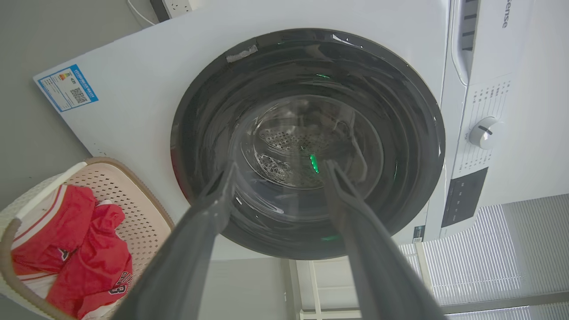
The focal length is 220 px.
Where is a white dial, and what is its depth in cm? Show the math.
Pixel: (486, 132)
Endpoints: (478, 147), (495, 118)
Span in the image = sqrt((495 - 478)^2 + (147 - 118)^2) = 34 px
Real span ≈ 6.1 cm
Depth = focal length * real span / span in the image = 220 * 6.1 / 34 = 39.5 cm
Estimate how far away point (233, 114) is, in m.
0.384
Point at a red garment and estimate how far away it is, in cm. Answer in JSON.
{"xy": [94, 280], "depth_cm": 39.7}
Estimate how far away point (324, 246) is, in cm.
51.3
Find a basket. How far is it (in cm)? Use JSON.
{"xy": [99, 174], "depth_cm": 42.6}
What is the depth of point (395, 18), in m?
0.301
